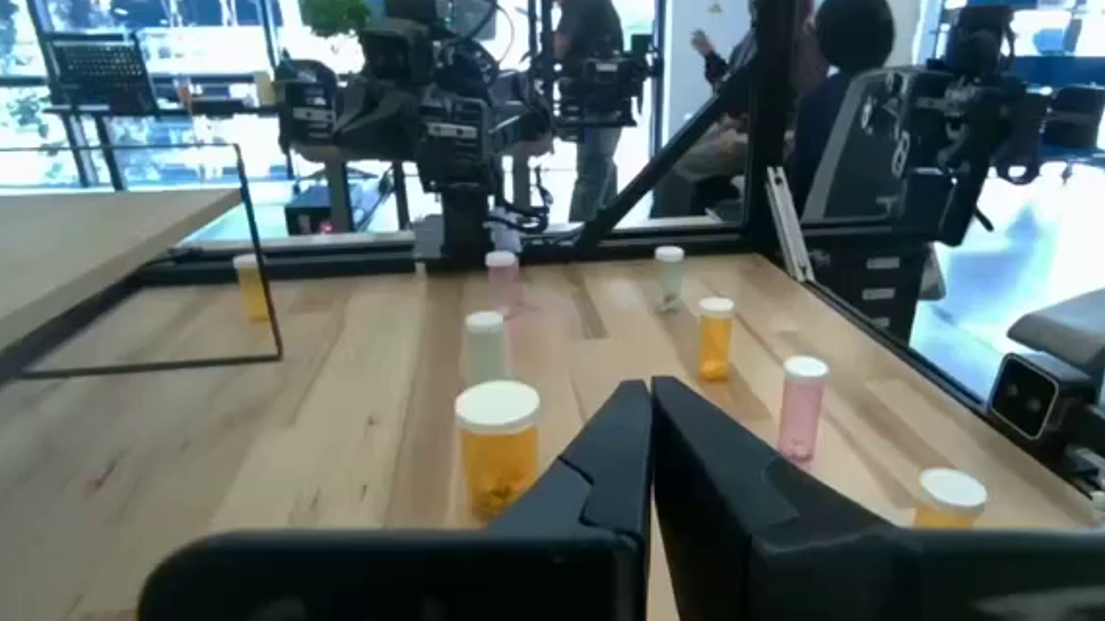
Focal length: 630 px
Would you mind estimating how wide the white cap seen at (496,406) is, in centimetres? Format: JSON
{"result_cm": 4.2}
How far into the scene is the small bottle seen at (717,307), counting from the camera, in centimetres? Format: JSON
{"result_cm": 48.3}
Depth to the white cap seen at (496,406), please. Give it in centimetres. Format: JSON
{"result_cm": 33.2}
